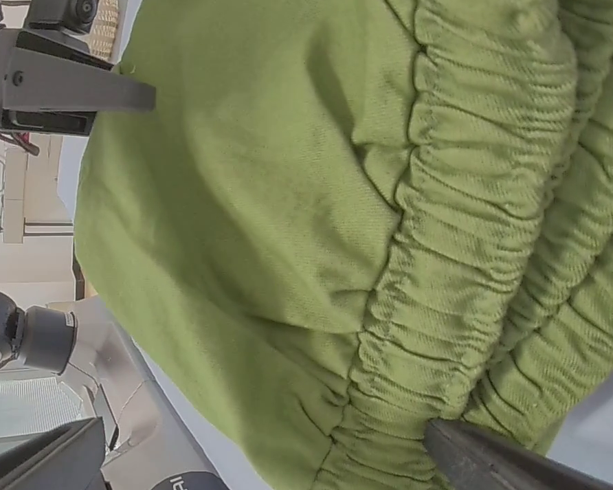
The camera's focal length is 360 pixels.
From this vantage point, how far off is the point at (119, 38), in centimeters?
40.6cm
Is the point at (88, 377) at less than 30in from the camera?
yep
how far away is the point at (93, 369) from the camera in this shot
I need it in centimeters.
37.2cm
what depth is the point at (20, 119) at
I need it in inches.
5.4in
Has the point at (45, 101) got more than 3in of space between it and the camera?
yep
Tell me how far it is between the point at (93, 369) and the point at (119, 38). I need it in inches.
17.5in
